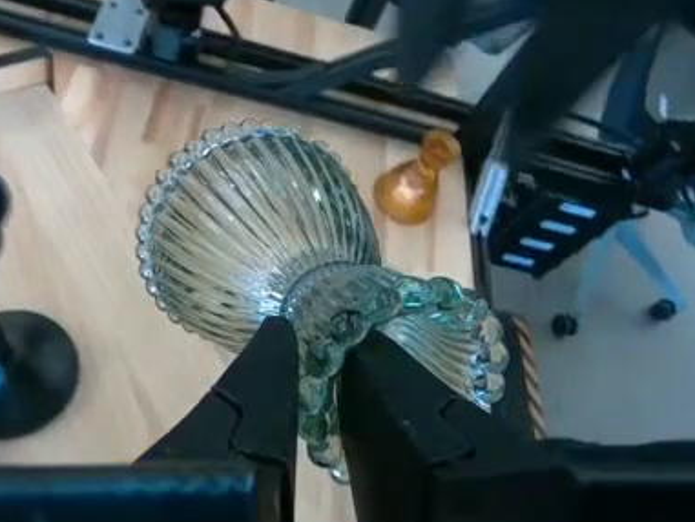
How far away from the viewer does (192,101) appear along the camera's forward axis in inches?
24.34

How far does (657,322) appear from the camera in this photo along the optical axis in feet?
6.351

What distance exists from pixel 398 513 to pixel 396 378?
0.017 metres

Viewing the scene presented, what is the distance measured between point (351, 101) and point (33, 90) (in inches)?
15.23

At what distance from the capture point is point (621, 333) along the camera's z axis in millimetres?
1860

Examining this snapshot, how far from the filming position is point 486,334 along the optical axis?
0.372 ft

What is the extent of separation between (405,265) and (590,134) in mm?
346

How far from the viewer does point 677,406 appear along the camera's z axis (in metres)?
1.807

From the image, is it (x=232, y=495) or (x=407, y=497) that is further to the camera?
(x=407, y=497)

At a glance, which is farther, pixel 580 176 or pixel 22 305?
pixel 580 176

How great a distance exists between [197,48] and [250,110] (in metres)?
0.088

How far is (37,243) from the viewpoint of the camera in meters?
0.332

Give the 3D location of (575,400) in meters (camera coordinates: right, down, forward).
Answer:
(0.599, 0.372, 1.690)

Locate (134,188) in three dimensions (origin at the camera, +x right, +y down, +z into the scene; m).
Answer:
(-0.204, -0.069, 0.541)

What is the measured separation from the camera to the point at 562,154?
2.509ft

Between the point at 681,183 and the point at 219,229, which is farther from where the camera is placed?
the point at 681,183

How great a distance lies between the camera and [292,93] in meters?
0.658
